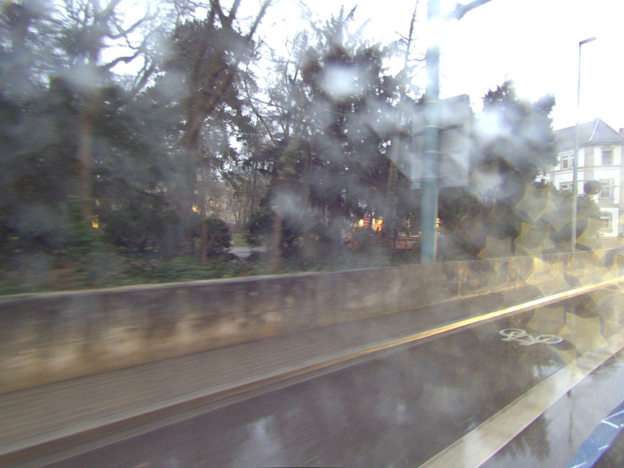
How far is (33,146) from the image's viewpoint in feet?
17.6

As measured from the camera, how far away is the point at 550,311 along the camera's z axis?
1185cm

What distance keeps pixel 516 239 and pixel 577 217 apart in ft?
16.7

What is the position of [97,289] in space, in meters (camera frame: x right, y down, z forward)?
(-2.94, 0.73, 5.24)

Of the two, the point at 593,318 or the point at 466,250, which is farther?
the point at 593,318

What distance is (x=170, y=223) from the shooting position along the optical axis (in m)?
12.0

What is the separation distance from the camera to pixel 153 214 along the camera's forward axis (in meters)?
12.3

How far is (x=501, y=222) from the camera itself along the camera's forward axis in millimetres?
13362

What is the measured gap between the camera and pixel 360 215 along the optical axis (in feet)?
60.8

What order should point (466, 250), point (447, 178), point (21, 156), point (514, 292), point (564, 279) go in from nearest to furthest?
point (21, 156), point (447, 178), point (514, 292), point (466, 250), point (564, 279)

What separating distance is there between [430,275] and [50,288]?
245 inches

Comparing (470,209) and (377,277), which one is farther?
(470,209)

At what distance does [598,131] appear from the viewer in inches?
1930

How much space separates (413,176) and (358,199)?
21.6 feet

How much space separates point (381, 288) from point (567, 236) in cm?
1549

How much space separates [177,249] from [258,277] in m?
6.71

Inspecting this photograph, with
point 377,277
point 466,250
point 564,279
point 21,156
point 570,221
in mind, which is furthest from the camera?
point 570,221

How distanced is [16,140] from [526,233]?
629 inches

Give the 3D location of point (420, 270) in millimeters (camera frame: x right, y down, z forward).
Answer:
(2023, 664, 7285)

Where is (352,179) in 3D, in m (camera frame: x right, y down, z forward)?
(1.28, -1.66, 12.25)

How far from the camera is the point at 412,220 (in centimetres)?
1295

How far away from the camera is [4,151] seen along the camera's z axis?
18.2 ft
